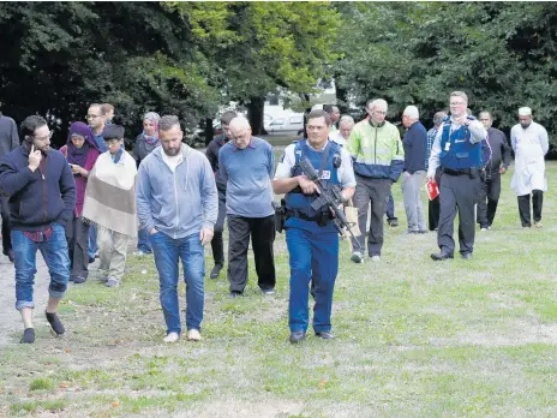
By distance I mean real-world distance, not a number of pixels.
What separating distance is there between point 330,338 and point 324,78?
3770 centimetres

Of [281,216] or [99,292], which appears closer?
[281,216]

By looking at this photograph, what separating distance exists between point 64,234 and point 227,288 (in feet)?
11.1

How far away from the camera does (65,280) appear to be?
1038 cm

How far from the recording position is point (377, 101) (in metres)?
15.4

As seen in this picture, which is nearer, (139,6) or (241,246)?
(241,246)

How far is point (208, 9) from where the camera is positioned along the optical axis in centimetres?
3164

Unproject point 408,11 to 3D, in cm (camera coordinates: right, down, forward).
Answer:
(464, -704, 4366)

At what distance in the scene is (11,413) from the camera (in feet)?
25.4

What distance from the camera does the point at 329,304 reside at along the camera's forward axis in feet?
33.3

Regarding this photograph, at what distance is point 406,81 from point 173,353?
1313 inches

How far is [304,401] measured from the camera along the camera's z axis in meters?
7.83

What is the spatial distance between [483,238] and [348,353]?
887cm

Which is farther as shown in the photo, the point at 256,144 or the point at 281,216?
the point at 256,144

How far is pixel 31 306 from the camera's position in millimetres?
10331

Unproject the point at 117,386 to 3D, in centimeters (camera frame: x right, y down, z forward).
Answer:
(-113, 124, 851)

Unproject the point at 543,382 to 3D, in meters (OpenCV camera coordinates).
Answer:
(1.77, 1.16, 8.23)

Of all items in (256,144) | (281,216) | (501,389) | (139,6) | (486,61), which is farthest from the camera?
(486,61)

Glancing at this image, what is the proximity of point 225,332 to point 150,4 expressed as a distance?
20.4 metres

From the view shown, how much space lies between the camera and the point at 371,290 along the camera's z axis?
12.9 m

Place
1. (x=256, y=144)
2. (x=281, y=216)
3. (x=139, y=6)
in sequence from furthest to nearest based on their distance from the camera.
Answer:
(x=139, y=6)
(x=256, y=144)
(x=281, y=216)

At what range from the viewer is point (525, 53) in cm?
3974

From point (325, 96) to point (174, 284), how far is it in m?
48.8
